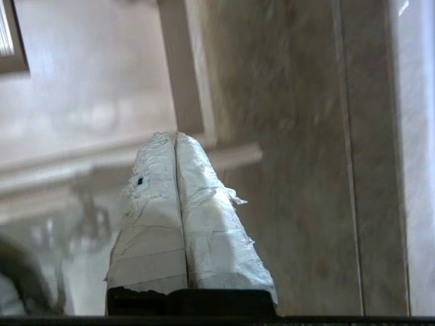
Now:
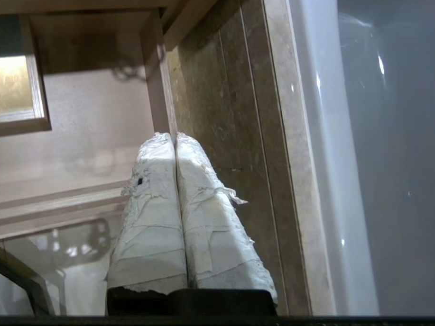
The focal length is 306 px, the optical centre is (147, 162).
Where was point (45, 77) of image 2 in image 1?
out of view
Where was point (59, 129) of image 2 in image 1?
[40, 71]
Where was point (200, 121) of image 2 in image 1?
[231, 58]
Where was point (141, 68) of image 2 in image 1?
out of view
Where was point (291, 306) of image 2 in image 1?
[369, 308]
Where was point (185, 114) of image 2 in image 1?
[208, 52]
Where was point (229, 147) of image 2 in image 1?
[278, 91]
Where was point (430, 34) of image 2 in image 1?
out of view
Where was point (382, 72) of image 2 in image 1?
out of view
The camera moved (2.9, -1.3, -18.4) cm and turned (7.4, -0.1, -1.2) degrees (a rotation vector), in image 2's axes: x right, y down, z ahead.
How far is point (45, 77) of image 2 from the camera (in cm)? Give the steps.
In image 1: out of view, so can't triangulate
Depth by eye ≈ 71.5 cm
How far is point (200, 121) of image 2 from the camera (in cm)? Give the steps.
In image 1: (231, 58)
Lens distortion: small
With the camera's turn undone = (231, 58) rotated by (-7.4, 0.1, 1.2) degrees = (230, 102)
Shift in x = 230 - 200 = 30 px
Pixels from centre = 230 - 147 = 83 px
Depth = (focal length * move right - pixels from centre * move ahead) / shift = (306 * 2.9 - 83 * (-18.4)) / 30 = (887.4 - (-1527.2)) / 30 = 2414.6 / 30 = 80.5 cm
